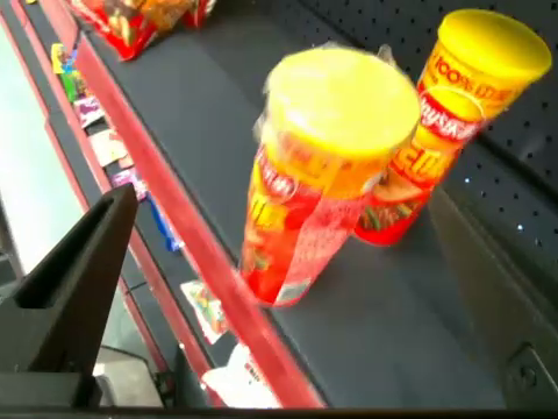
Looking at this photo, would you say the spot at (x=276, y=347) is nearer to the camera than the spot at (x=98, y=276)? True or false?

False.

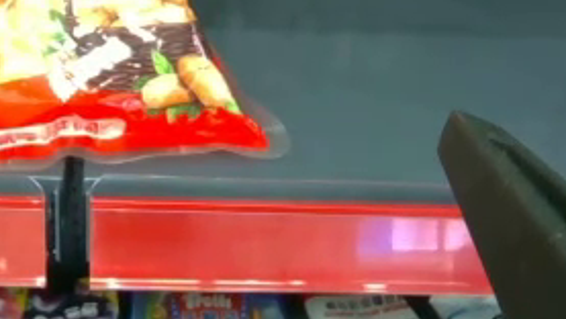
Looking at this photo, would you say the spot at (x=172, y=29) is nearer to the camera than the spot at (x=342, y=123)? True or false?

True.

